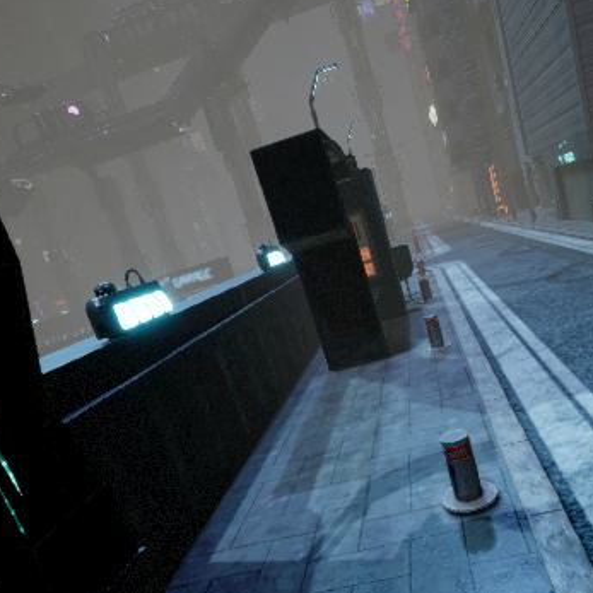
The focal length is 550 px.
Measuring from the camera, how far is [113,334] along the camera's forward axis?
528cm

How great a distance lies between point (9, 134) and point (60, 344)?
34917mm

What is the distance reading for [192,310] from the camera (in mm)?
7018

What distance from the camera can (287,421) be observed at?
782 cm

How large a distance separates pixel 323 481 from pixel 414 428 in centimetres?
130

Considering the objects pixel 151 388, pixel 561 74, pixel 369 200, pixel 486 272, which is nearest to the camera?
pixel 151 388

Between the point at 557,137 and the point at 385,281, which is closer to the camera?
the point at 385,281

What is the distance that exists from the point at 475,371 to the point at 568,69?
1488 cm

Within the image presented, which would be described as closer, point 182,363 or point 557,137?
point 182,363

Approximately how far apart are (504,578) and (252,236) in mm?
61709

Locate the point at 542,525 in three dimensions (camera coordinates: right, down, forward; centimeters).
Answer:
(175, 163, 353)

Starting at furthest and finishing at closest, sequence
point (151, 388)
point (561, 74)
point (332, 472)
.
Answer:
point (561, 74) > point (332, 472) > point (151, 388)

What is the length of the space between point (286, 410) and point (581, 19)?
15584mm

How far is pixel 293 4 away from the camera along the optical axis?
58299mm

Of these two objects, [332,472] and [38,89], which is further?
[38,89]

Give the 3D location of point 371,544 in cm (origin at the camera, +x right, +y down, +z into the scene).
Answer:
(59, 196, 405)

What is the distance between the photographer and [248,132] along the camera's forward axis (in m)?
73.1

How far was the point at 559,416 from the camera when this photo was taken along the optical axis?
5157 mm

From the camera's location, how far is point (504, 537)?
3.57 m

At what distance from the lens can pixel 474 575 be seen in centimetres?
330

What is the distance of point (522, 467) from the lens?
4389 mm

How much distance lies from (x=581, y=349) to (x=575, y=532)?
4.07 metres

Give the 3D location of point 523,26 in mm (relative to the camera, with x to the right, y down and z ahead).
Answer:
(8957, -10319, 22082)
